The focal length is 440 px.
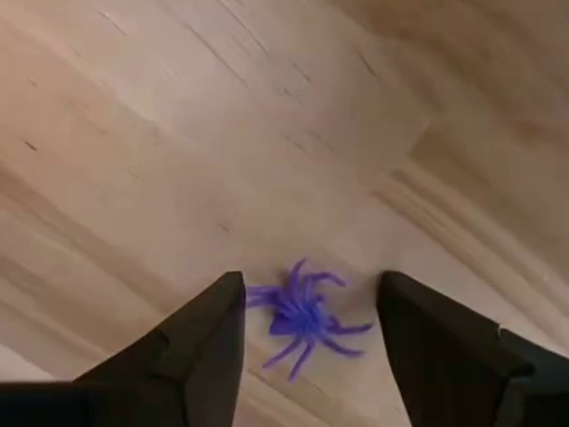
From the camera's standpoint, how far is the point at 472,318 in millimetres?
79

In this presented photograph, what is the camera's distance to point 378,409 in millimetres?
115

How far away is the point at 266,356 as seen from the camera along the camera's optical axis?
0.11 meters

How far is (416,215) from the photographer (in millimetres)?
95

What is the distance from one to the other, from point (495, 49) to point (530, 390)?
0.194 feet

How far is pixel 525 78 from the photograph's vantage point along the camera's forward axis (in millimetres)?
83

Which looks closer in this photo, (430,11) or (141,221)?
(430,11)

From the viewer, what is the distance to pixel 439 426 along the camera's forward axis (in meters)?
0.08

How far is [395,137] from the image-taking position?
3.53 inches

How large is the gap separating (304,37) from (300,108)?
1.4 cm

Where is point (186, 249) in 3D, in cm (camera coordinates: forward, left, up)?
(10.6, 2.3, -0.9)

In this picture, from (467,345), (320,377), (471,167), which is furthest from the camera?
(320,377)

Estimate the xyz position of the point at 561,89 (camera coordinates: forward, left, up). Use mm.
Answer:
(82, -52, 23)

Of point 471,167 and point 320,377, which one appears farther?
point 320,377

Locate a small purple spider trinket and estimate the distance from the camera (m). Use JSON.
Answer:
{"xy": [305, 315], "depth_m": 0.106}

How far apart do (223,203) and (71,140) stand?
38 millimetres

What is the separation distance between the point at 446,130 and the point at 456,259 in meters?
0.03

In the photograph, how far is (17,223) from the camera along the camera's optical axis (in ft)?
0.36
